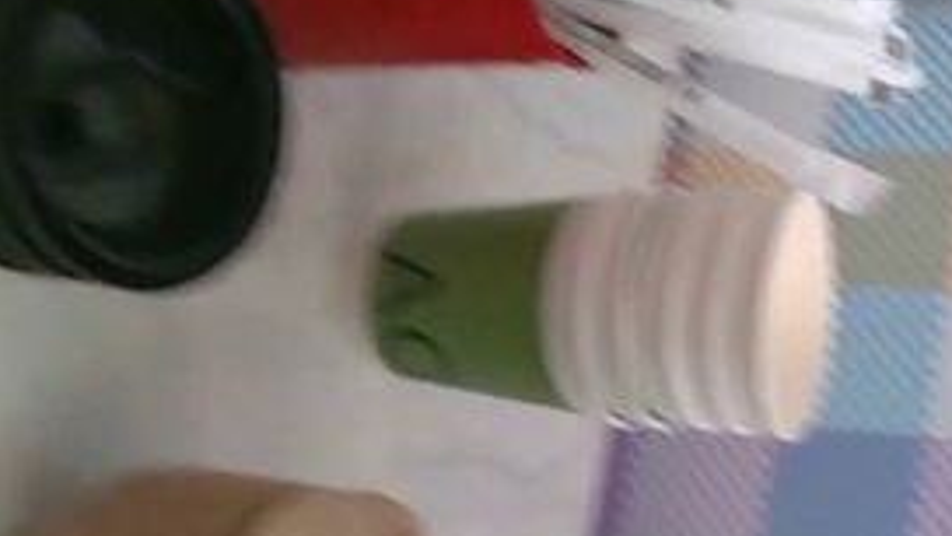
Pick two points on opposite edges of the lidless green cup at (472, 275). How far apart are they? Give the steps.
Actual size ≈ 6.6 cm
Endpoints: (469, 391), (475, 212)
Apparent size = √((475 − 469)² + (391 − 212)²) = 179 px
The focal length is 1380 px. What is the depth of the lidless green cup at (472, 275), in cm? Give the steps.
Distance from the camera = focal length × actual size ÷ apparent size = 1380 × 6.6 ÷ 179 = 50.9 cm
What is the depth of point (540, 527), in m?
0.711
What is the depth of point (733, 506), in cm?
82.2
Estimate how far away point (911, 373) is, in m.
0.801
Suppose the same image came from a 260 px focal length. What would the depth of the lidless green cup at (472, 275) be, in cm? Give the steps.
Distance from the camera = focal length × actual size ÷ apparent size = 260 × 6.6 ÷ 179 = 9.6 cm
